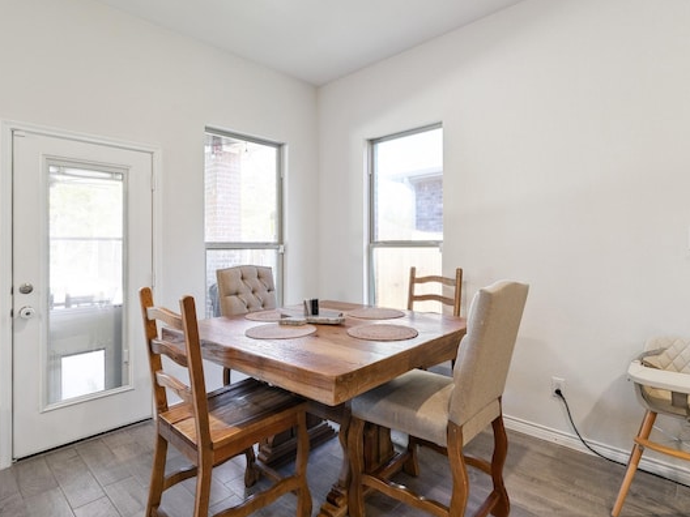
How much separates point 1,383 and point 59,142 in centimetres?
145

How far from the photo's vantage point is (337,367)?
4.36 ft

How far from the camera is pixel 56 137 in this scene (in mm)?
2403

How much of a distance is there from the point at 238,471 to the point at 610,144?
283 centimetres

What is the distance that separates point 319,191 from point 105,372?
7.82 feet

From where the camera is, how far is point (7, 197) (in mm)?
2241

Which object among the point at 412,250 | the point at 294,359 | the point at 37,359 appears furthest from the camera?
the point at 412,250

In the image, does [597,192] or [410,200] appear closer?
[597,192]

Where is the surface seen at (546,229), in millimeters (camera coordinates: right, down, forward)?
(1312, -192, 2402)

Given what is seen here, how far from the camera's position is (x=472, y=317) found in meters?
1.38

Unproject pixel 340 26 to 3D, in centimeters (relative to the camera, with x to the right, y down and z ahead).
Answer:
(-3, -175, 283)

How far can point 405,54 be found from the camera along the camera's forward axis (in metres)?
3.15

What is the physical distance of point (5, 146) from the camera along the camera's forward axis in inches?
87.7

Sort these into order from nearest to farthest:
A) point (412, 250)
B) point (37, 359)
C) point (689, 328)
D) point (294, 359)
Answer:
point (294, 359) < point (689, 328) < point (37, 359) < point (412, 250)

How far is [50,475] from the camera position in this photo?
2.15 m

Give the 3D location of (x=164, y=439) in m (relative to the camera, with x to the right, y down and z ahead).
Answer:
(-0.76, 0.76, 1.64)

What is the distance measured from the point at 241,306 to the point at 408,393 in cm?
133

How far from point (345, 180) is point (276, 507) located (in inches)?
106

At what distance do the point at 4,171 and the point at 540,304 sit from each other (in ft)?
10.9

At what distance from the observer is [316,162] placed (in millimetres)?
3942

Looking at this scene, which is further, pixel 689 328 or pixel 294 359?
pixel 689 328

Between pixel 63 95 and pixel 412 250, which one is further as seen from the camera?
pixel 412 250

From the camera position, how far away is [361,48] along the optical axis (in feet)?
10.3
